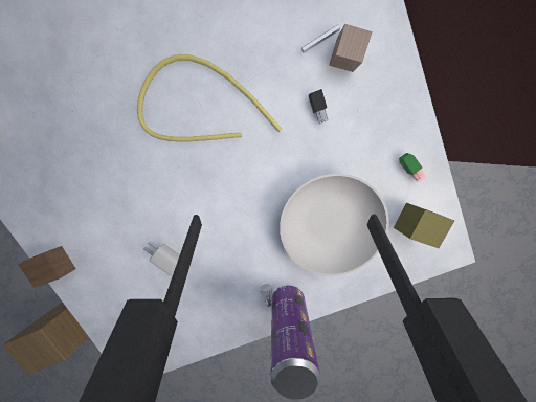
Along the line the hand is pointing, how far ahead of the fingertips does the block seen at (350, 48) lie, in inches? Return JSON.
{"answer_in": 8.1}

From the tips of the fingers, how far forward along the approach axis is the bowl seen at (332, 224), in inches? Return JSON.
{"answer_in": 4.9}

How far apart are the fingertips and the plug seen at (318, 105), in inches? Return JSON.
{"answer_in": 8.0}

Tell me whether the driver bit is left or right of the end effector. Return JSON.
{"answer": "right"}

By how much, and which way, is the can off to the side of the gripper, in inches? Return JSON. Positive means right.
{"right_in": 0.7}

